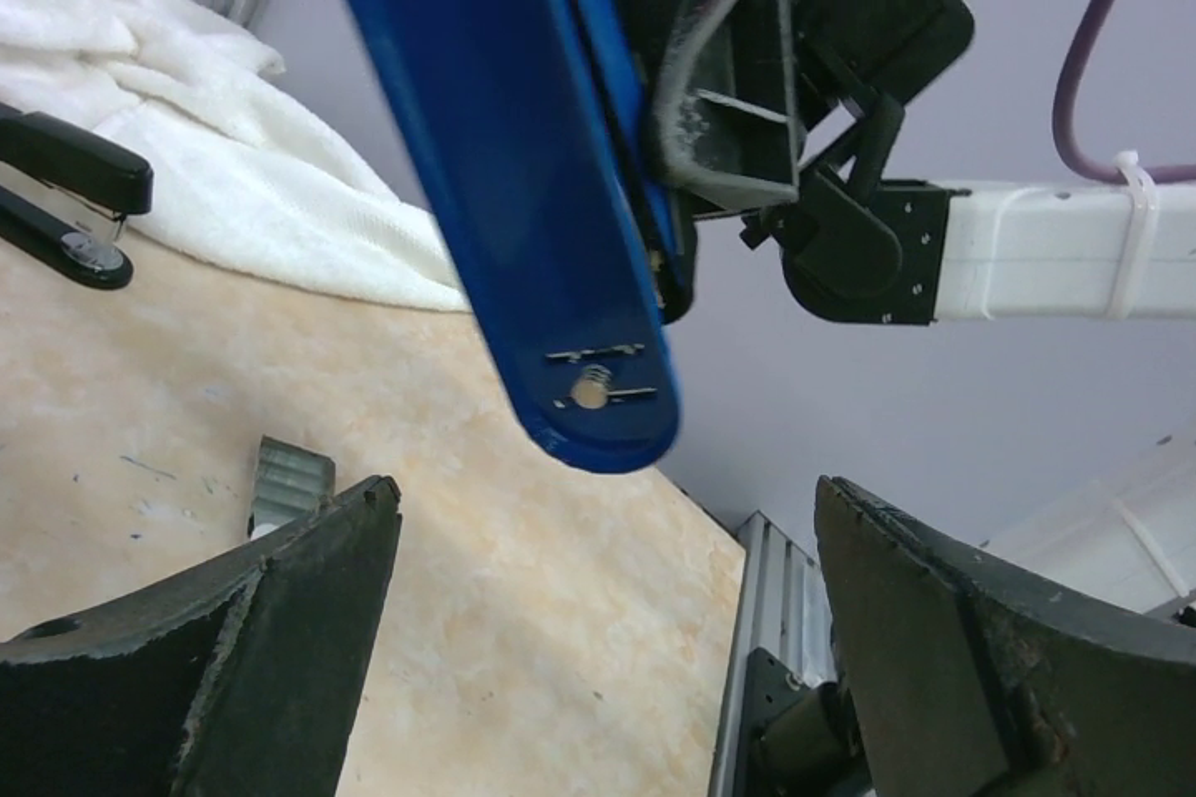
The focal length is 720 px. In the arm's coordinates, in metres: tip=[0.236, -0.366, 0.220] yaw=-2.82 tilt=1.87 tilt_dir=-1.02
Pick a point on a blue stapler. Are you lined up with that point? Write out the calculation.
Blue stapler: at (563, 140)
Where the gripper would land if lowered vertically: below the picture
Error right in the picture ≈ -0.047 m
Error up in the picture ≈ 0.008 m
Picture right, in the arm's axes = (cos(yaw), sin(yaw)) = (cos(-2.82), sin(-2.82)) = (-0.949, -0.316)
Picture up, in the arm's axes = (-sin(yaw), cos(yaw)) = (0.316, -0.949)
Move = error right · picture right + error up · picture up = -0.047 · (-0.949, -0.316) + 0.008 · (0.316, -0.949) = (0.047, 0.007) m
Goal = tip + move = (0.236, -0.366) + (0.047, 0.007) = (0.283, -0.359) m
Length of the move = √(0.047² + 0.007²) = 0.048 m
Lined up (within 0.02 m)? 0.048 ≥ 0.02, so no
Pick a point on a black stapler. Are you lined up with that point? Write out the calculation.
Black stapler: at (50, 186)
Where the gripper would land if lowered vertically: below the picture
Error right in the picture ≈ -0.231 m
Error up in the picture ≈ 0.241 m
Picture right, in the arm's axes = (cos(yaw), sin(yaw)) = (cos(-2.82), sin(-2.82)) = (-0.949, -0.316)
Picture up, in the arm's axes = (-sin(yaw), cos(yaw)) = (0.316, -0.949)
Move = error right · picture right + error up · picture up = -0.231 · (-0.949, -0.316) + 0.241 · (0.316, -0.949) = (0.295, -0.156) m
Goal = tip + move = (0.236, -0.366) + (0.295, -0.156) = (0.531, -0.522) m
Length of the move = √(0.295² + (-0.156)²) = 0.334 m
Lined up (within 0.02 m)? 0.334 ≥ 0.02, so no
